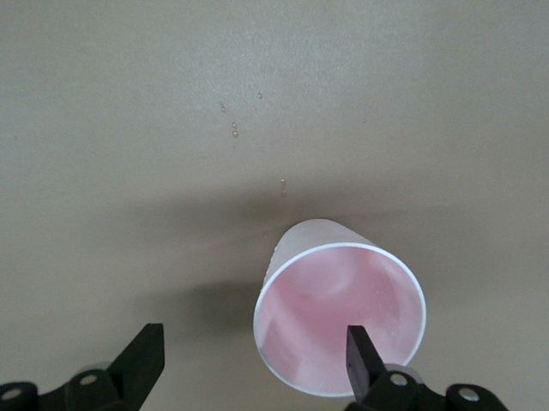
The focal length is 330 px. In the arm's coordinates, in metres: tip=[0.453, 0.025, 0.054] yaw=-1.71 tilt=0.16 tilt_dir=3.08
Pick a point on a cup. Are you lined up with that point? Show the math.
Cup: pixel (330, 280)
Spot straight below the gripper: (260, 277)
Error right in the image ≈ 0.048 m
Error up in the image ≈ -0.001 m
Image right, in the arm's axes = (cos(yaw), sin(yaw)) = (cos(-1.71), sin(-1.71)) = (-0.139, -0.990)
Image up, in the arm's axes = (-sin(yaw), cos(yaw)) = (0.990, -0.139)
Move = error right × image right + error up × image up = 0.048 × (-0.139, -0.990) + (-0.001) × (0.990, -0.139) = (-0.008, -0.047) m
Goal = tip + move = (0.453, 0.025) + (-0.008, -0.047) = (0.445, -0.022) m
Length of the move = √((-0.008)² + (-0.047)²) = 0.048 m
Lined up (within 0.02 m)? 0.048 ≥ 0.02, so no
